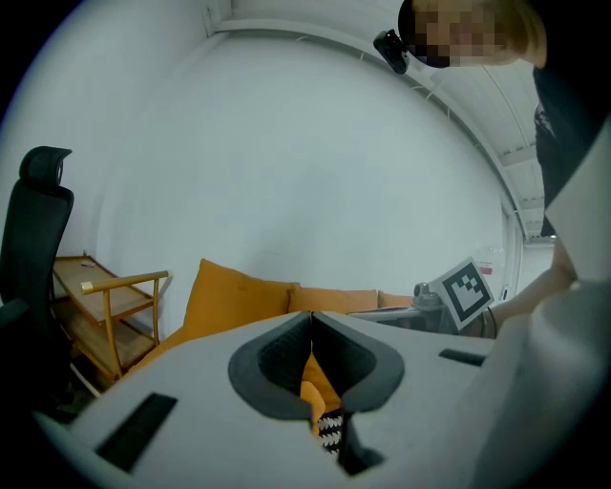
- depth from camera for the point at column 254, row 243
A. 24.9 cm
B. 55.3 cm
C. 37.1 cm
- B.
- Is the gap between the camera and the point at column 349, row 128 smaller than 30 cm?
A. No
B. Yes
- A.
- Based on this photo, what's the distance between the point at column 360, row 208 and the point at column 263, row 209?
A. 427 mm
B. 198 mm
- A.
